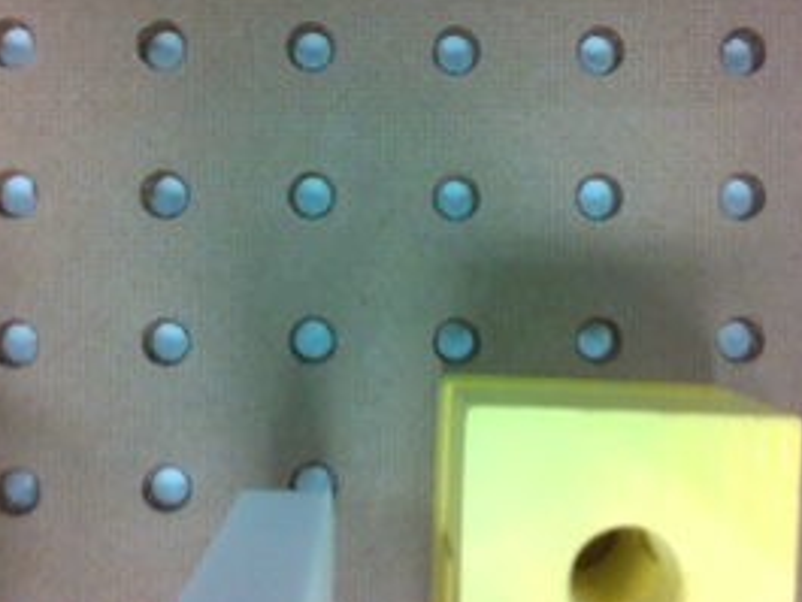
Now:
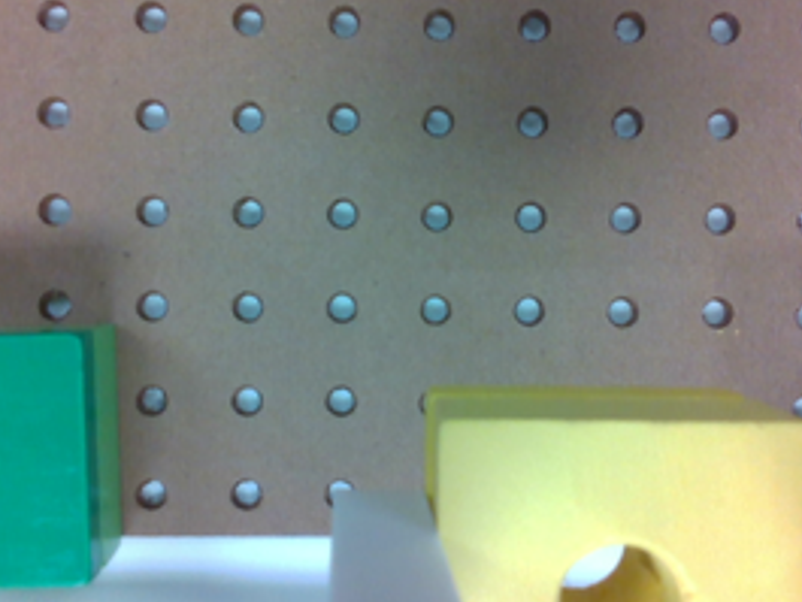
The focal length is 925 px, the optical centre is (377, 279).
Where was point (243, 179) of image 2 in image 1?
[156, 143]
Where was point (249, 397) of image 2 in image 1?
[170, 483]
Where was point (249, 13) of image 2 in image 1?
out of view
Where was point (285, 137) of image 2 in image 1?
[221, 77]
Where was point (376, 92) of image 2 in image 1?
[361, 5]
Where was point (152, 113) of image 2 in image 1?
[12, 41]
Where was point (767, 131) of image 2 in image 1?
out of view
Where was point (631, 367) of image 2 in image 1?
hidden
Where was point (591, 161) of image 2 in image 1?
[693, 110]
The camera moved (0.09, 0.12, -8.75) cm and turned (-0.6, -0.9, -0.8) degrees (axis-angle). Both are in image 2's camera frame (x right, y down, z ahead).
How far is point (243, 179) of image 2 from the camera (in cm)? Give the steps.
Same point in image 1: (156, 143)
Lens distortion: small
With the camera's turn undone = (156, 143) rotated by (0.6, 0.9, 0.8) degrees = (173, 131)
Parallax in x = 173 - 243 = -70 px
Pixels from centre = 173 - 377 = -204 px
Depth = (focal length * move right - pixels from centre * move ahead) / parallax = (925 * 0.09 - (-204) * (-8.75)) / (-70) = (83.25 - 1785) / (-70) = -1701.75 / (-70) = 24.3 cm
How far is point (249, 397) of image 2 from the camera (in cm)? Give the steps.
Same point in image 1: (170, 483)
Lens distortion: small
With the camera's turn undone = (170, 483) rotated by (0.6, 0.9, 0.8) degrees = (183, 469)
Parallax in y = 469 - 397 = 72 px
Pixels from centre = 469 - 279 = 190 px
Depth = (focal length * move down - pixels from centre * move ahead) / parallax = (925 * 0.12 - 190 * (-8.75)) / 72 = (111 - (-1662.5)) / 72 = 1773.5 / 72 = 24.6 cm
